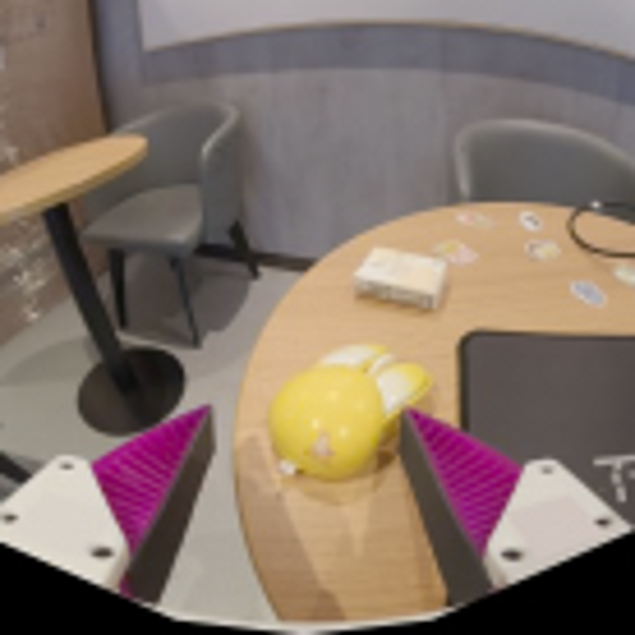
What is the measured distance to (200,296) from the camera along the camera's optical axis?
1.679m

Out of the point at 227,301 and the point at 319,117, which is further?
the point at 227,301

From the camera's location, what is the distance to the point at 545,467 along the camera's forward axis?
0.101 m

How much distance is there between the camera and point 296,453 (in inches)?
7.30

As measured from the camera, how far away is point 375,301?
0.307 meters

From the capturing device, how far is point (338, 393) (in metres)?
0.191

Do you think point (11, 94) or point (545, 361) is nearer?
point (545, 361)

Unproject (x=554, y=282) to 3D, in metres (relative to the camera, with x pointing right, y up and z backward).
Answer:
(0.208, 0.024, -0.308)

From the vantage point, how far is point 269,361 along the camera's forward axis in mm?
263

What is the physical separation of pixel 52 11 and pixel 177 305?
4.789ft

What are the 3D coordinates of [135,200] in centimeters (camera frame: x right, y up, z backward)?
(-73.7, 46.1, -146.4)

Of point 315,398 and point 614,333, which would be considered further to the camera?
point 614,333

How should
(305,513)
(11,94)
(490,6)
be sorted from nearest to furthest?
(305,513) < (490,6) < (11,94)

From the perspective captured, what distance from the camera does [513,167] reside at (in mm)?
936

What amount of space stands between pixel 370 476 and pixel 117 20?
196.7cm

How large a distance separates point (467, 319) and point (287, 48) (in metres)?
1.304

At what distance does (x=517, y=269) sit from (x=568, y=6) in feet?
3.639

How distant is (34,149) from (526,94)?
1909mm

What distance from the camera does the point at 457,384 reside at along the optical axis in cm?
23.4

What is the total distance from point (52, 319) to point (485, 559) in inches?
78.61

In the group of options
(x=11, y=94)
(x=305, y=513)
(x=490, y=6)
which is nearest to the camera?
(x=305, y=513)

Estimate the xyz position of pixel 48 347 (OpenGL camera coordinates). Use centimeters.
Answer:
(-115.1, -16.3, -145.2)

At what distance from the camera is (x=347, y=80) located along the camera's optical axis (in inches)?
46.59
